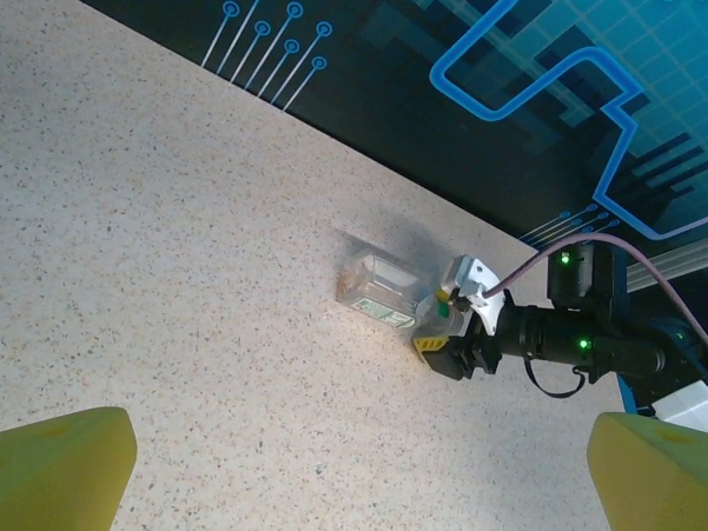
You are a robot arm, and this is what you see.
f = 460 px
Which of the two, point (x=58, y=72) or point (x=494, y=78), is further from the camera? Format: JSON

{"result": "point (x=494, y=78)"}

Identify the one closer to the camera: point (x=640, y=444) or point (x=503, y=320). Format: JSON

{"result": "point (x=640, y=444)"}

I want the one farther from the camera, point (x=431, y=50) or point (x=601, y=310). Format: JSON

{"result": "point (x=431, y=50)"}

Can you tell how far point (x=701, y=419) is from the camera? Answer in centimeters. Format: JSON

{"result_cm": 37.6}

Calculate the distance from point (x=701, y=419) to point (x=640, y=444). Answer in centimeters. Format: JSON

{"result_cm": 39.5}

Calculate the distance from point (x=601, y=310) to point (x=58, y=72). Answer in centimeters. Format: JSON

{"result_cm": 56.1}

